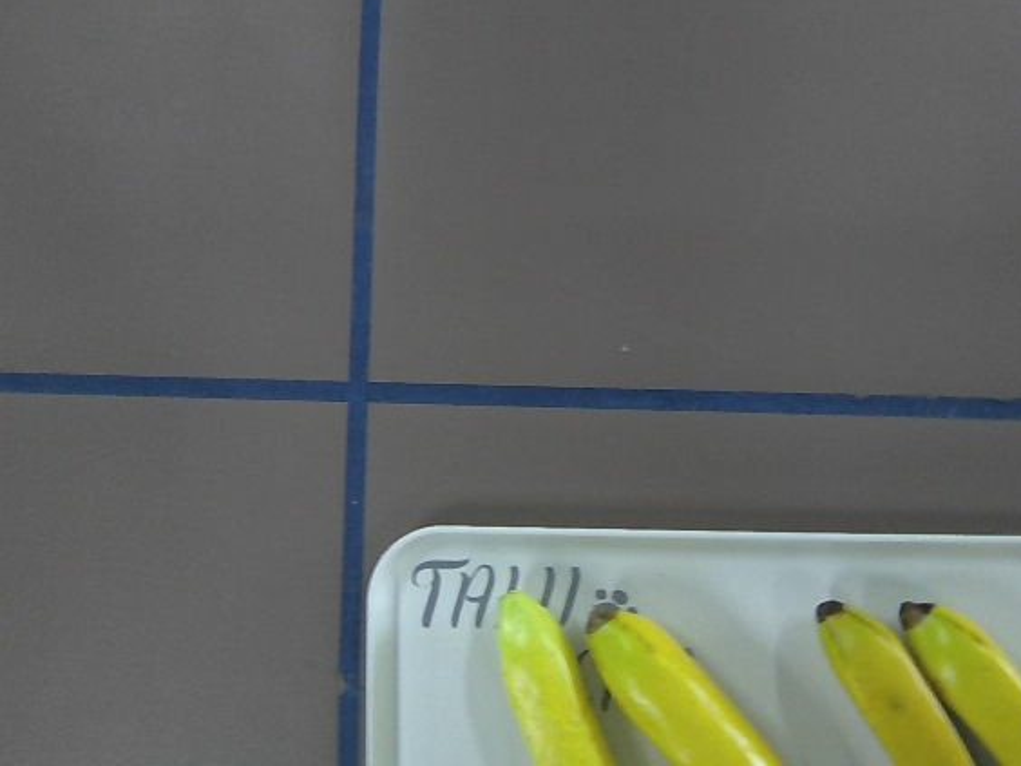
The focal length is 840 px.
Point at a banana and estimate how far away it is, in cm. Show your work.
Pixel: (971, 674)
Opposite edges: (956, 712), (1014, 668)
Size in pixels = √((1014 − 956)² + (712 − 668)²) = 73 px
Physical size ≈ 3.0 cm
Depth = focal length × physical size ÷ size in pixels = 840 × 3.0 ÷ 73 = 34.5 cm
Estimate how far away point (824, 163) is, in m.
0.394
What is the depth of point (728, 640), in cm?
38.1
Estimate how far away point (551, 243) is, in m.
0.400
